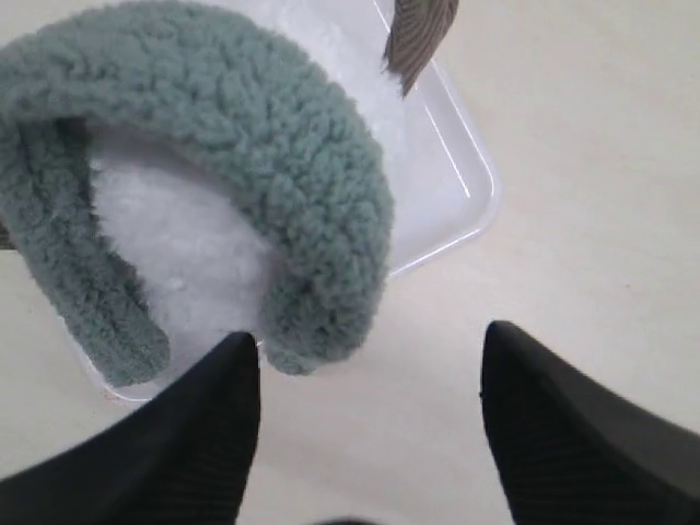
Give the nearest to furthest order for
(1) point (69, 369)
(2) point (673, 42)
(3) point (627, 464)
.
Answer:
(3) point (627, 464) < (1) point (69, 369) < (2) point (673, 42)

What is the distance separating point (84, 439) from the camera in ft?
1.001

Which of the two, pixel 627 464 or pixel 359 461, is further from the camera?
pixel 359 461

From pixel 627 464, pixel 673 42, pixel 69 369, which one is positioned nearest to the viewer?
pixel 627 464

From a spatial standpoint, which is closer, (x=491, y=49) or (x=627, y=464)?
(x=627, y=464)

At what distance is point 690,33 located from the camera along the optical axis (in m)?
0.360

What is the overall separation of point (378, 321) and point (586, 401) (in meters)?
0.249

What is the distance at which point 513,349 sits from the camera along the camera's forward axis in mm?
101

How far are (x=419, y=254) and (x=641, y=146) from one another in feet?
0.539

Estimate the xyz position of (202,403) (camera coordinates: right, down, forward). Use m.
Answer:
(-0.023, 0.025, 0.085)

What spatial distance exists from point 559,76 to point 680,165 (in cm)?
10.1

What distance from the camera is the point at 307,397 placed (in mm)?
323

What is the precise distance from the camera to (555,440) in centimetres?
8.1

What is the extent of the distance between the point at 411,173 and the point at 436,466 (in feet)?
0.593

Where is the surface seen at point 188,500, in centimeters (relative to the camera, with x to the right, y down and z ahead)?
(-2.2, 3.6, 7.5)

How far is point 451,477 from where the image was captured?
13.17 inches

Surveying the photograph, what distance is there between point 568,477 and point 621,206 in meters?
0.316

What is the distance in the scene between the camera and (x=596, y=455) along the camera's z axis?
0.067 metres

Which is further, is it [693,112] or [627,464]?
[693,112]

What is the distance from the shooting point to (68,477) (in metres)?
0.064

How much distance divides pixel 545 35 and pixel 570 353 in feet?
0.667

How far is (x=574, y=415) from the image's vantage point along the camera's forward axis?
7.7 cm

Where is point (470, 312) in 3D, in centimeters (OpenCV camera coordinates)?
(7.6, 4.4, 33.7)
